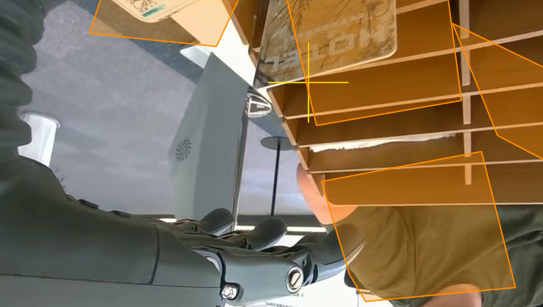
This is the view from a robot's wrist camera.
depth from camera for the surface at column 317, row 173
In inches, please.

9 in

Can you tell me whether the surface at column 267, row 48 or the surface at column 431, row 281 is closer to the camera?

The surface at column 267, row 48

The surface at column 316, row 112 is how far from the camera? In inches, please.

7 in

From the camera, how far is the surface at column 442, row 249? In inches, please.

24 in

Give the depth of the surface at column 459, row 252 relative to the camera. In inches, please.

24 in

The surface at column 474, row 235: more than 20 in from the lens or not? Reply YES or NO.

YES

